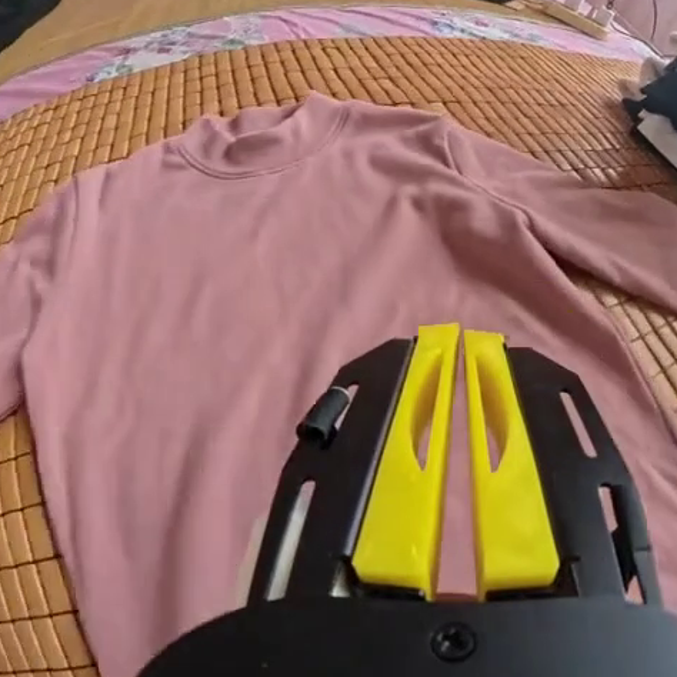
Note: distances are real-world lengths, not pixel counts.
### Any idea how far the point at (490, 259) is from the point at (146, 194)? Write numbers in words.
thirty-five centimetres

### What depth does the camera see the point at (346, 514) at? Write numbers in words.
seven centimetres

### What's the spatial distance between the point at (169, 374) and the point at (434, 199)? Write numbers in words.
twenty-eight centimetres

